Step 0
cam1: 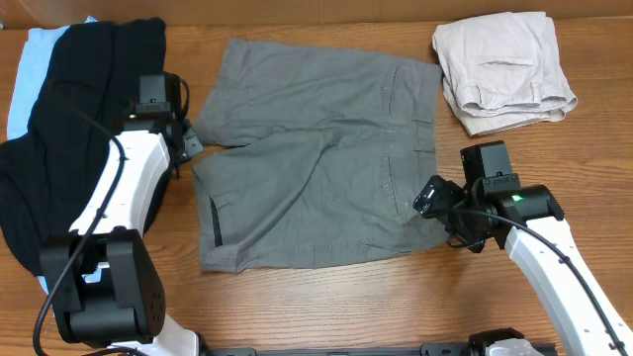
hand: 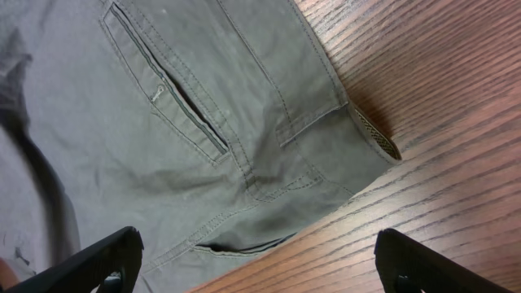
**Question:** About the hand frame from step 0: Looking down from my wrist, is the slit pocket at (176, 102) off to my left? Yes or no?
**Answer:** yes

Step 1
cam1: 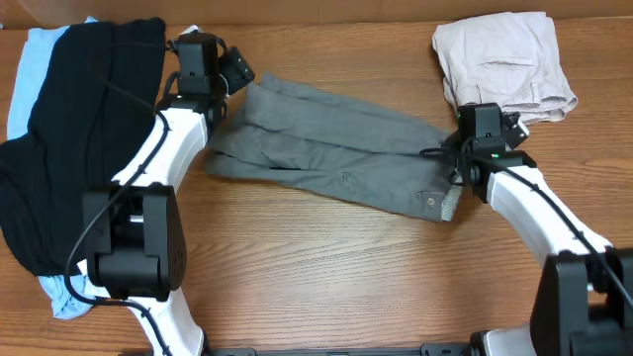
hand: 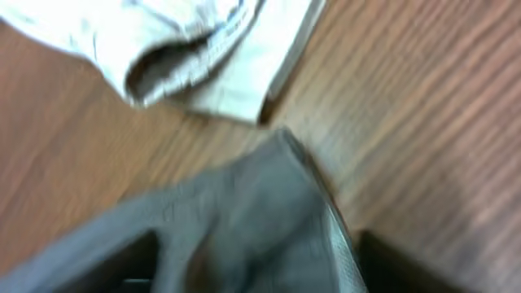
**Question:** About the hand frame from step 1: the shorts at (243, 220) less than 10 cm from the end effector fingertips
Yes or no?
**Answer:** yes

